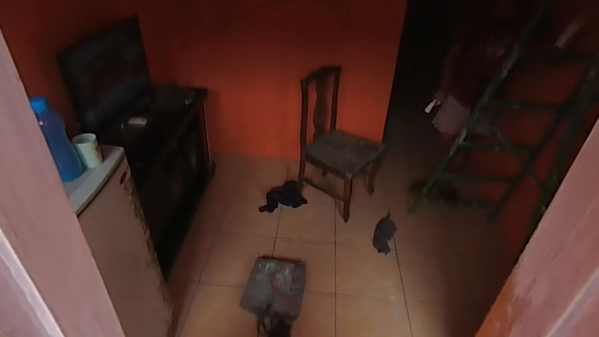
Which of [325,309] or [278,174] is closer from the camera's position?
[325,309]

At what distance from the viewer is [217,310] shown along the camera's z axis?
1.90 m

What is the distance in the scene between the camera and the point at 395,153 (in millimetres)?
2761

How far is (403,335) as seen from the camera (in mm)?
1867

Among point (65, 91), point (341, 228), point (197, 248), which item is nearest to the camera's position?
point (65, 91)

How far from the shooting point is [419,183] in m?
2.63

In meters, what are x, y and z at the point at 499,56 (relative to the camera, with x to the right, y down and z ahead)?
(1.240, -0.694, 2.232)

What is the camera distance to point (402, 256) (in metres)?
2.30

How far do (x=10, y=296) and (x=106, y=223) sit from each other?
103.8cm

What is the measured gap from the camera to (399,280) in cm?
211.4

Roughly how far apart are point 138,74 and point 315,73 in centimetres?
105.7

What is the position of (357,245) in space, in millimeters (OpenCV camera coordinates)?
(376, 497, 2330)

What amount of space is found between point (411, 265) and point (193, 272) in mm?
1317

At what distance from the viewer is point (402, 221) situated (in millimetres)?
2645

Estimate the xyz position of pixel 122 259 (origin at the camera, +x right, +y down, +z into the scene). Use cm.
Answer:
(-64.2, 32.8, 130.5)

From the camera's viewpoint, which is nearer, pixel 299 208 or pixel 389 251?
pixel 389 251

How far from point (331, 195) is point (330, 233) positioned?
0.36 meters

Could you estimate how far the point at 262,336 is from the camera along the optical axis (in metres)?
1.82

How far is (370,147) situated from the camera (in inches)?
94.00

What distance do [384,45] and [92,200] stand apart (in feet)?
7.54

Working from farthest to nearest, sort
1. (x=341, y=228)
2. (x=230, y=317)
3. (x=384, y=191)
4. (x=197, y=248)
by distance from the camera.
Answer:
1. (x=384, y=191)
2. (x=341, y=228)
3. (x=197, y=248)
4. (x=230, y=317)

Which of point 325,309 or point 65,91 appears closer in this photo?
point 65,91

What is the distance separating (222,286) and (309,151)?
103.3cm
